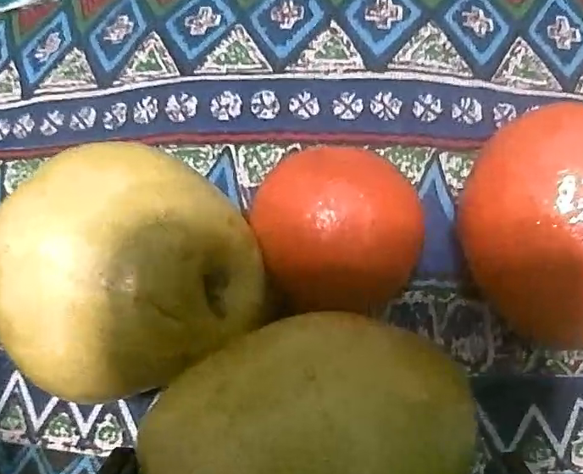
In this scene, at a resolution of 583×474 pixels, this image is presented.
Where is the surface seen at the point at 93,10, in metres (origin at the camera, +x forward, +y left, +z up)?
(0.208, 0.088, 0.104)

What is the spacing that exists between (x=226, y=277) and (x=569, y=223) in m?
0.079

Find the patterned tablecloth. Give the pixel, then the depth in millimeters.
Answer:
[337,57], 184 millimeters

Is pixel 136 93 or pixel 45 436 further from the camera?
pixel 136 93

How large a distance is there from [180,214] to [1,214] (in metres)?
0.046

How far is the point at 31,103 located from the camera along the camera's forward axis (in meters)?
0.197

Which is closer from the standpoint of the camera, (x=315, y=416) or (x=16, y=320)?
(x=315, y=416)

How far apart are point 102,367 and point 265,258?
0.156 ft

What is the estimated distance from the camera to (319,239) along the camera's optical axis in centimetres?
12.5

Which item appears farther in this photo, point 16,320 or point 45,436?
point 45,436

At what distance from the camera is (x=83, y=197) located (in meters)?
0.106

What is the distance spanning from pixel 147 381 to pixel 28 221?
0.045 m

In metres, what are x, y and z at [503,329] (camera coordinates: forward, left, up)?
(0.146, -0.064, -0.026)

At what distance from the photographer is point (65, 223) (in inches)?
4.09

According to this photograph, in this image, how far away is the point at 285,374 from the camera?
0.088 m

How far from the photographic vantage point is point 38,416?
14.3cm

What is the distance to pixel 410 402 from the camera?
0.284 feet

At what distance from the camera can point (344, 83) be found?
18.0 cm
